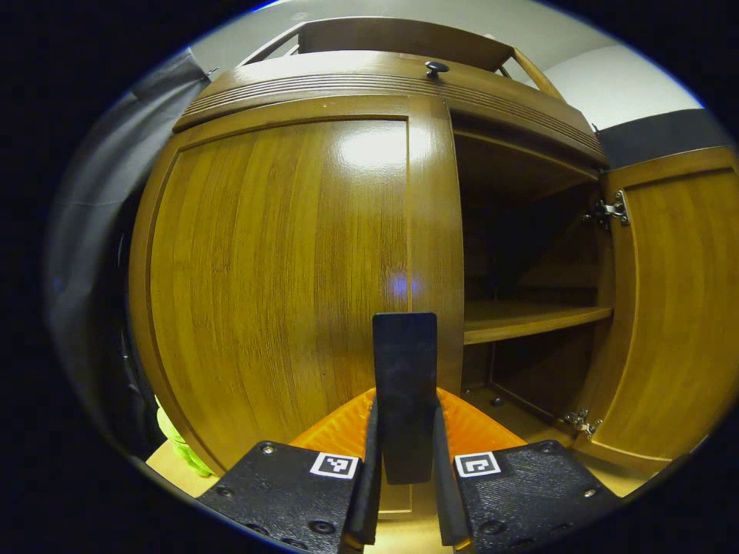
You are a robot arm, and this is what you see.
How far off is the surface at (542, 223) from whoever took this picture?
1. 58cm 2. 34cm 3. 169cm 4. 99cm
2
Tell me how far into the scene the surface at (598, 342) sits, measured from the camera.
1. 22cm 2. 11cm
1
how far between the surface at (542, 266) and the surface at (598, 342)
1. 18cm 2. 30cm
1
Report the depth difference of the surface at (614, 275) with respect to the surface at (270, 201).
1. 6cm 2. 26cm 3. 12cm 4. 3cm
1
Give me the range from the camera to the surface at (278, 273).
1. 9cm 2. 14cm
2
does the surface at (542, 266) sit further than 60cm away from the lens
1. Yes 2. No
2
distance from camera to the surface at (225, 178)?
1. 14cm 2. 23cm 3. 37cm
1
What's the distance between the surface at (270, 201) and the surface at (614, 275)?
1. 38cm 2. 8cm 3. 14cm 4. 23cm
1
